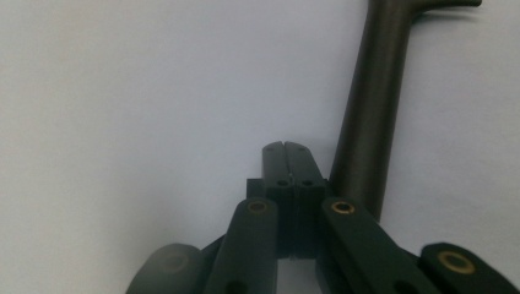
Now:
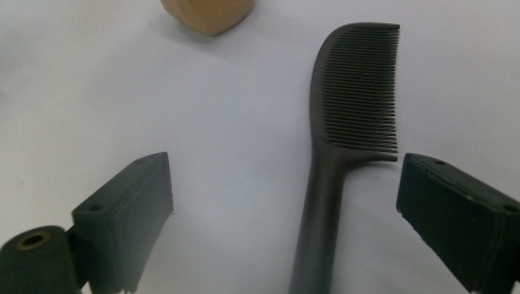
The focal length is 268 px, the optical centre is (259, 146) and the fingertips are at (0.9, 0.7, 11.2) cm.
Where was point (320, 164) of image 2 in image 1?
[382, 10]
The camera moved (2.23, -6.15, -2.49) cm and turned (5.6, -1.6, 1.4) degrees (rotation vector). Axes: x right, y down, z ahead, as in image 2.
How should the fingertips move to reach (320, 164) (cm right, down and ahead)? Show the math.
Same point in image 1: (382, 10)
Lens distortion: small
With the camera's turn undone = (382, 10) rotated by (-5.6, 1.6, -1.4) degrees = (383, 37)
Parallax in y = 37 − 164 = -127 px
Pixels from centre = 37 − 146 = -109 px
Depth = (focal length × move down − pixels from centre × move ahead) ÷ parallax = (268 × (-6.15) − (-109) × (-2.49)) ÷ (-127) = (-1648.2 − 271.41) ÷ (-127) = -1919.61 ÷ (-127) = 15.1 cm
Right of the camera = (x − centre x) × depth ÷ focal length = (320 − 259) × 15.1 ÷ 268 = 3.4 cm
Down from the camera = (y − centre y) × depth ÷ focal length = (164 − 146) × 15.1 ÷ 268 = 1.0 cm
Offset = (right, down, depth) − fingertips = (3.4, 1.0, 15.1) − (0.9, 0.7, 11.2) = (2.5, 0.3, 3.9) cm
Would closing now pinch that exact spot? no
